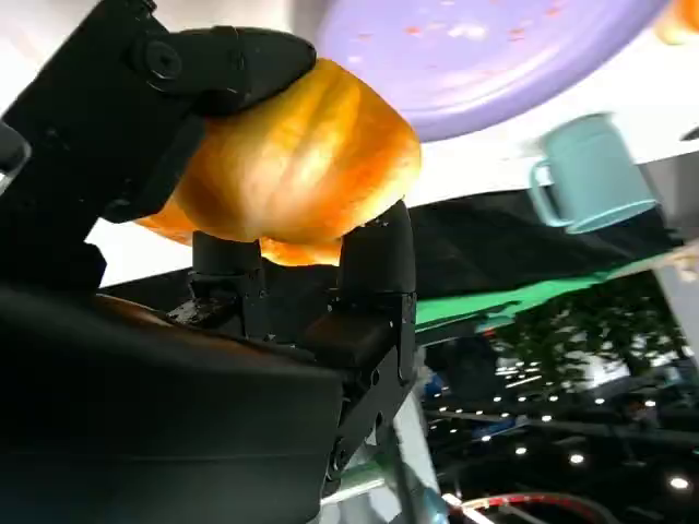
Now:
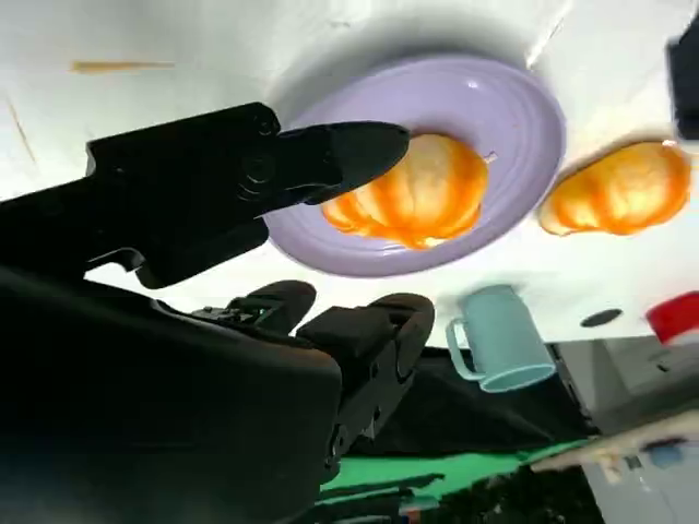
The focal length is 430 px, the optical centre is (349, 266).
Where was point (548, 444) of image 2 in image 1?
[629, 262]
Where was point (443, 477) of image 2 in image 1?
[519, 302]
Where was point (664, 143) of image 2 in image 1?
out of view
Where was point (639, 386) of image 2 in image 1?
out of view
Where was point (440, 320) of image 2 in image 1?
[517, 164]
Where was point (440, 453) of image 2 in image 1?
[515, 285]
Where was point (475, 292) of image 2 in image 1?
[559, 128]
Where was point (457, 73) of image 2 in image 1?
out of view
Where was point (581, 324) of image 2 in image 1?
[681, 139]
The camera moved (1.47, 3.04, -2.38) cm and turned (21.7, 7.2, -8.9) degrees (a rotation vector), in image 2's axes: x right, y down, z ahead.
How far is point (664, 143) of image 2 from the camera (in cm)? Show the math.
In image 1: out of view, so can't triangulate
Depth by eye ≈ 30.2 cm
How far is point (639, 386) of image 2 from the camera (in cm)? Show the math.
In image 1: out of view, so can't triangulate
Depth by eye ≈ 143.2 cm
